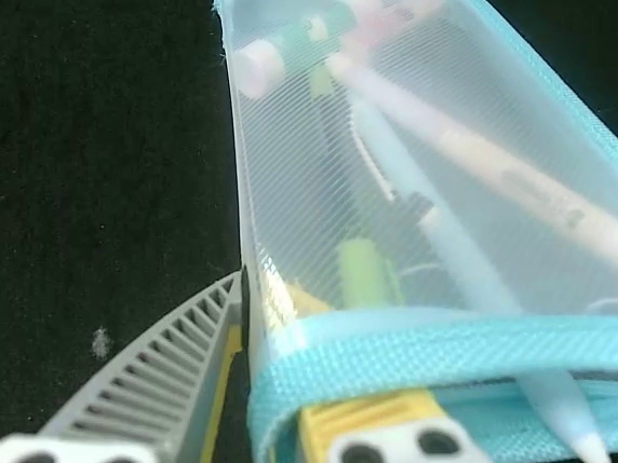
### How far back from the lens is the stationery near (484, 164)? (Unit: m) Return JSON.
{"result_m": 0.189}

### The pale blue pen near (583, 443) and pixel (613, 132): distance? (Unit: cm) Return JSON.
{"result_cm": 18.7}

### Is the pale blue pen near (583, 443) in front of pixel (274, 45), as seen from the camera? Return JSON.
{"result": true}

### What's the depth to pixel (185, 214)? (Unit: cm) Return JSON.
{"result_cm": 22.9}

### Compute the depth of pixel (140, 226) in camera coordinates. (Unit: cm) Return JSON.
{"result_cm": 22.7}

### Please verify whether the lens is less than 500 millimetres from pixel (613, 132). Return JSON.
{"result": true}

